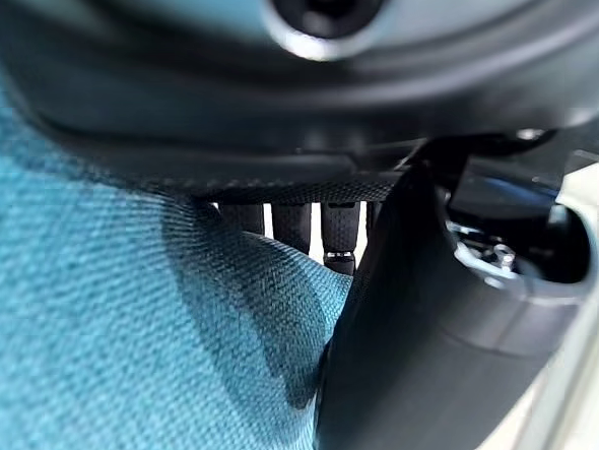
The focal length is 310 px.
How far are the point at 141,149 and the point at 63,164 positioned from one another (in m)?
0.016

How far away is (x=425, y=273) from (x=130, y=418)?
2.73 inches

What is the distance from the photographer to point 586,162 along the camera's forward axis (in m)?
0.060

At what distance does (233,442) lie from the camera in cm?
8.7

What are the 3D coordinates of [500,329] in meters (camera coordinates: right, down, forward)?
(0.043, 0.023, 0.063)

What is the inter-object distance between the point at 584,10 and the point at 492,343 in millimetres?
65

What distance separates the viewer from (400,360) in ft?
0.254

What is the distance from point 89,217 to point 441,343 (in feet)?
0.271

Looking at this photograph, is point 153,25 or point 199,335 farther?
point 199,335

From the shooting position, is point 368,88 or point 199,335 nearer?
point 368,88

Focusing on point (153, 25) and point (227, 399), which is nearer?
point (153, 25)

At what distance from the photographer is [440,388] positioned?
0.258 feet

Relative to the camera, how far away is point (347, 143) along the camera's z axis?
0.216 ft

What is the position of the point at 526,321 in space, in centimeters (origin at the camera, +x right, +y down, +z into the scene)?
(4.9, 2.1, 6.3)

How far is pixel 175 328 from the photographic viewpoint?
0.078 metres

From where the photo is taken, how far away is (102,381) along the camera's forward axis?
6.3 cm

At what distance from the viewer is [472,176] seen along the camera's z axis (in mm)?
63

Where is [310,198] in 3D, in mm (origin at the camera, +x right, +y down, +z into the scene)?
(3, -8, 91)

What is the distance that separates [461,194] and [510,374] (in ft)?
0.160

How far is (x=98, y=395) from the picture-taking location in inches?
2.43

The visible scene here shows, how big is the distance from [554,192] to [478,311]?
3.0cm
